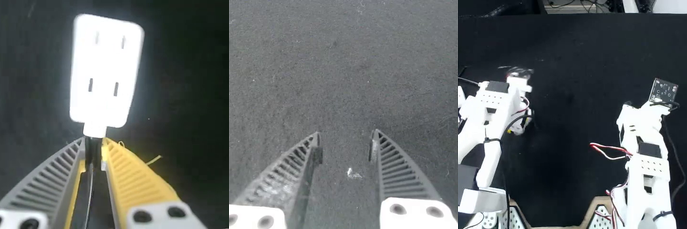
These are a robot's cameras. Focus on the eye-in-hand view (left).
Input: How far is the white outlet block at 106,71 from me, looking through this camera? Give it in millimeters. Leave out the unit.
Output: 108
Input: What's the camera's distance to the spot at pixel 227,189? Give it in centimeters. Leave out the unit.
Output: 20
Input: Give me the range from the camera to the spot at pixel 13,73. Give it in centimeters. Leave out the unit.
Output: 14
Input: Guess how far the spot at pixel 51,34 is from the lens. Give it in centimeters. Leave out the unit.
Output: 13
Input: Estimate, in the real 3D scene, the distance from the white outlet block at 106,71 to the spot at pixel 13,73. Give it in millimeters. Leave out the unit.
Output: 70
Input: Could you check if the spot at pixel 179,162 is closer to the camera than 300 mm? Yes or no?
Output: Yes
